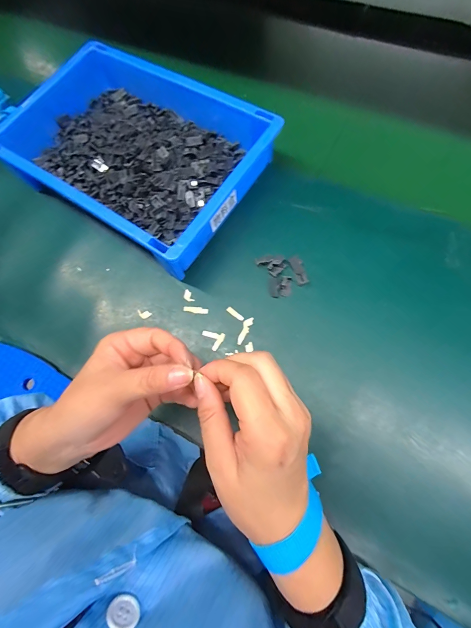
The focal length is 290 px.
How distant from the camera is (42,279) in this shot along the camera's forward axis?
1.265 feet

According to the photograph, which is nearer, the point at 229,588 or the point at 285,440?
the point at 285,440

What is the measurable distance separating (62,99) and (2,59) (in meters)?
0.388

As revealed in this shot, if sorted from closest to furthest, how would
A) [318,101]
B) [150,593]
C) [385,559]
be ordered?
1. [150,593]
2. [385,559]
3. [318,101]

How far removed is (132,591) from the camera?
190mm

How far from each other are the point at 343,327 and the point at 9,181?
1.641ft

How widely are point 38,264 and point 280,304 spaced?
1.090 feet

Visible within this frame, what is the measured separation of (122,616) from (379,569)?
213 mm

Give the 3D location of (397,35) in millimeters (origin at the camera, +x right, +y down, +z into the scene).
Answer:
(258, -442, 455)

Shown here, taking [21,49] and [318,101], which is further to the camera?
[21,49]

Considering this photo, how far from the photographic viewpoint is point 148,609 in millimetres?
186

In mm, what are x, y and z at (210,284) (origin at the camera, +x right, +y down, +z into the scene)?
(-31, -36, 345)

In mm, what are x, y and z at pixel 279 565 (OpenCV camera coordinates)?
(26, 147, 167)

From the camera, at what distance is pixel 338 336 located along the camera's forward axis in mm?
320

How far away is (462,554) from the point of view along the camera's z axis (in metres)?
0.257

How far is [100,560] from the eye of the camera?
0.181 m

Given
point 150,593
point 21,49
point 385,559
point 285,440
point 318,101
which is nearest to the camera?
point 285,440

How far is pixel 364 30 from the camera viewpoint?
46.1 cm

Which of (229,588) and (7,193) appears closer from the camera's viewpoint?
(229,588)

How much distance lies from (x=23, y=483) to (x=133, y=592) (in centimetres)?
11.5

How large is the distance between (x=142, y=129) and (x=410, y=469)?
0.498m

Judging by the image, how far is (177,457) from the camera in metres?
0.381

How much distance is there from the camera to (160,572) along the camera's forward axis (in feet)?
0.661
